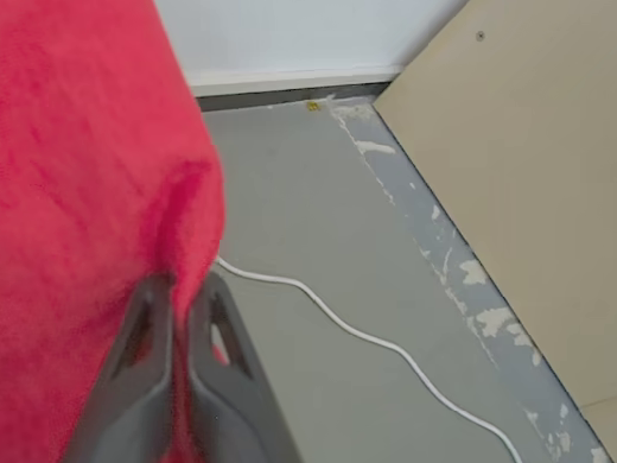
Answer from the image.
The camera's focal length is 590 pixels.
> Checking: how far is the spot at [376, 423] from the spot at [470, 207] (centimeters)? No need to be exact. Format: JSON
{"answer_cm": 44}
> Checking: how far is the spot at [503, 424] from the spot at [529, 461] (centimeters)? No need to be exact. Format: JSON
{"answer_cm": 5}
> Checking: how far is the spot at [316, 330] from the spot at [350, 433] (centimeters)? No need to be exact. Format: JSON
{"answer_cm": 13}
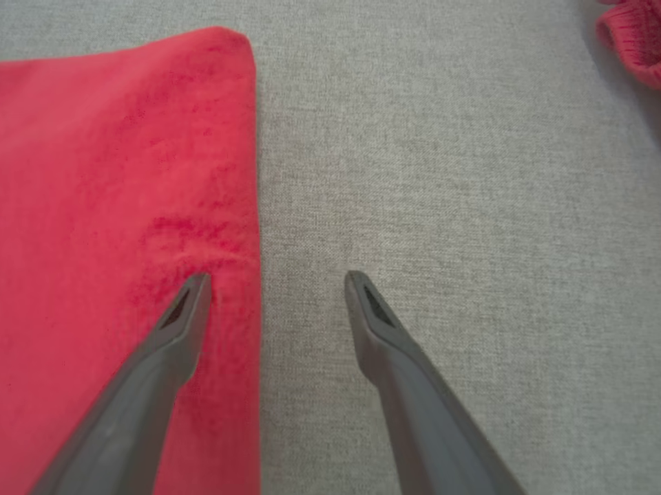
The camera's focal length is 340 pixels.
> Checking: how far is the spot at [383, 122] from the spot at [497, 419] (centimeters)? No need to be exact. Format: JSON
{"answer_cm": 13}
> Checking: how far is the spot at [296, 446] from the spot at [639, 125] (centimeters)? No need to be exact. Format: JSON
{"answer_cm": 22}
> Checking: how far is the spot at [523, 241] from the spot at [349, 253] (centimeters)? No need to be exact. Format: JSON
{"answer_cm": 7}
